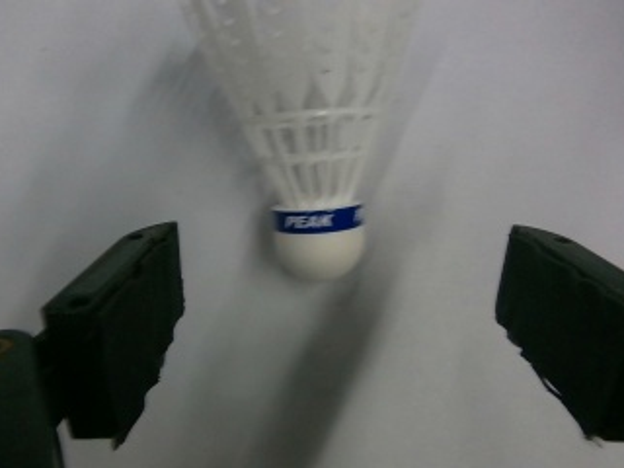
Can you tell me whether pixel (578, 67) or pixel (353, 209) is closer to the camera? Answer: pixel (353, 209)
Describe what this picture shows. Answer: A white shuttlecock with a blue band lies on a pale surface between two dark gripper fingers.
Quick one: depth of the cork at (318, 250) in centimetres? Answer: 11.6 cm
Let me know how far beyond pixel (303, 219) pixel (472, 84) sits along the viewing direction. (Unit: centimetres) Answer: 3.7 cm
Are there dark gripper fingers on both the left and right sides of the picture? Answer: Yes, on both sides.
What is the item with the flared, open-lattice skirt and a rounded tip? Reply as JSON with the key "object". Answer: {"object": "shuttlecock"}
